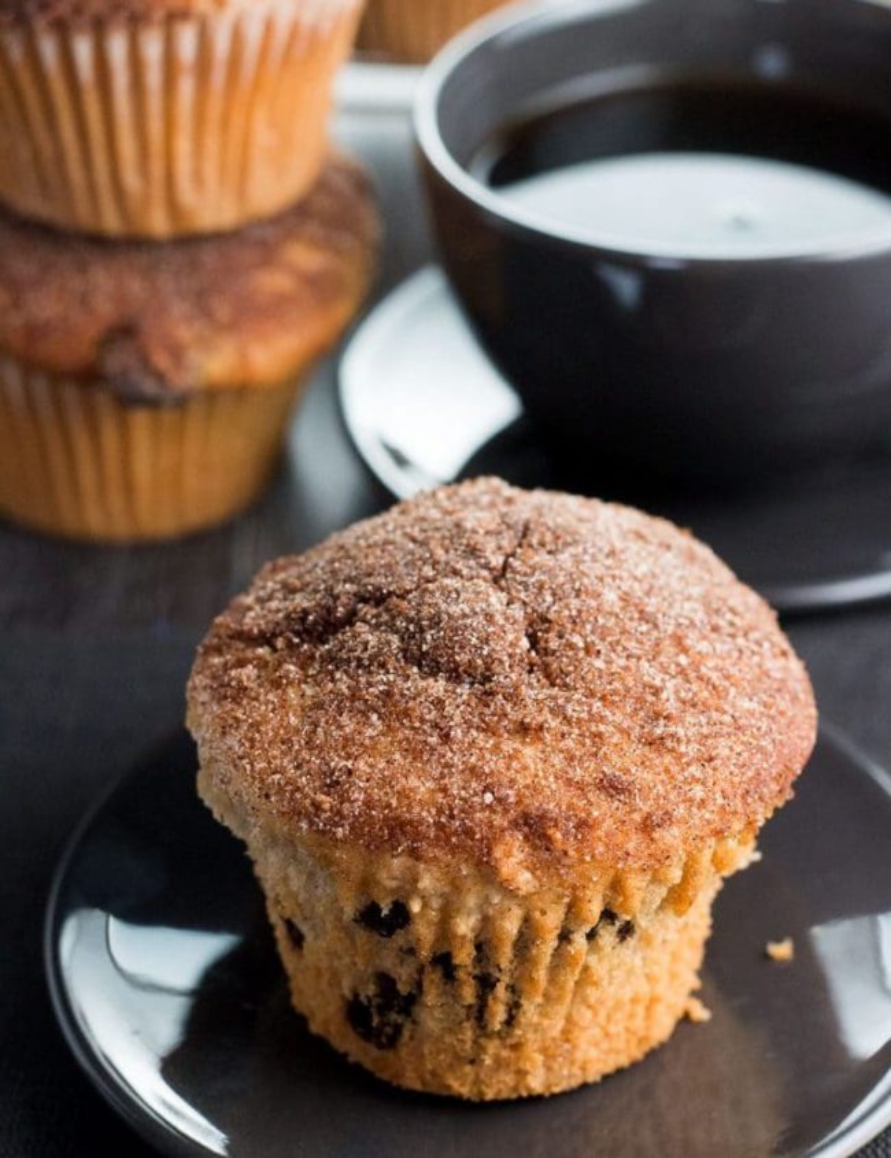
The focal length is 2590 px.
Prompt: How wide do my fingers need to spread to hold the muffin located at 495,776, in m? Digits only.
Response: 0.08

